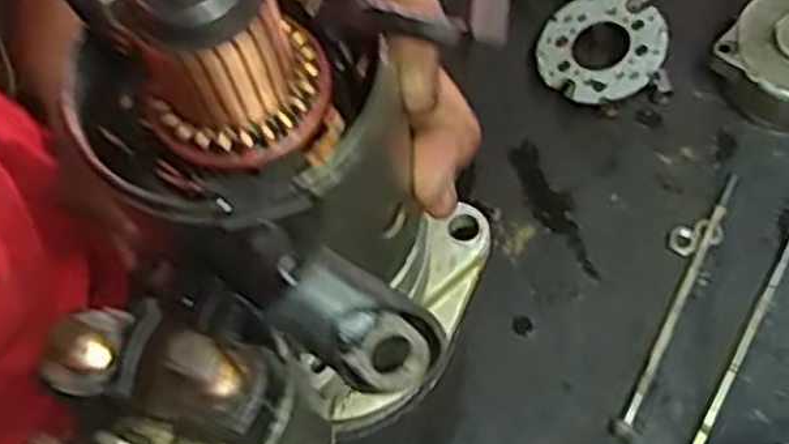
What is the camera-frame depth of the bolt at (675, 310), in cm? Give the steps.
Edges: (733, 173), (612, 436)
Actual span parallel to the image plane ≈ 15.9 cm
Span in pixels = sqrt((733 - 612)^2 + (436 - 173)^2) = 289 px
Focal length ≈ 900 px
Depth = focal length * actual span / span in pixels = 900 * 15.9 / 289 = 49.5 cm
